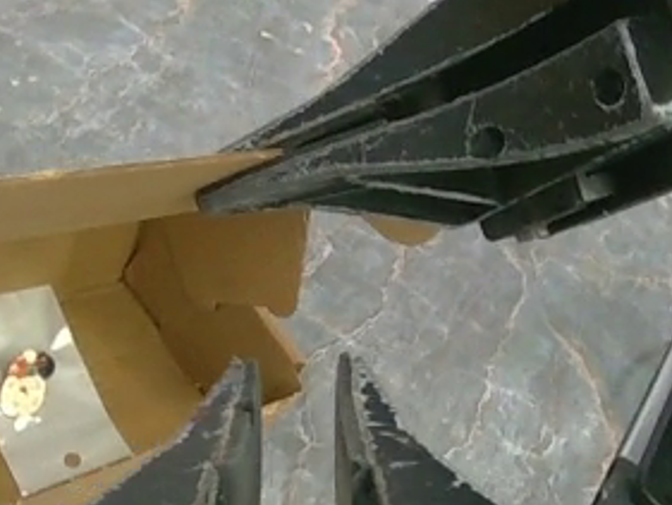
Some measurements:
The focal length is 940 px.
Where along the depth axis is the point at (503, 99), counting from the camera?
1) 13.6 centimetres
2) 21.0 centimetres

2)

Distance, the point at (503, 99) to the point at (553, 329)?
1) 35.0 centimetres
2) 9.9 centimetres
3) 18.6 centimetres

1)

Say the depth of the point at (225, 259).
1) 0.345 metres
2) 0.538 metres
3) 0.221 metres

1)

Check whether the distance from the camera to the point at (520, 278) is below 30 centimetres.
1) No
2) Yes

1)

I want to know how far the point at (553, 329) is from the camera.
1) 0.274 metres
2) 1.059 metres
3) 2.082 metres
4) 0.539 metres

4)

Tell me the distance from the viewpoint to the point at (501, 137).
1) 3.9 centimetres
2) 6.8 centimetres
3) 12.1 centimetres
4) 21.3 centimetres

4)

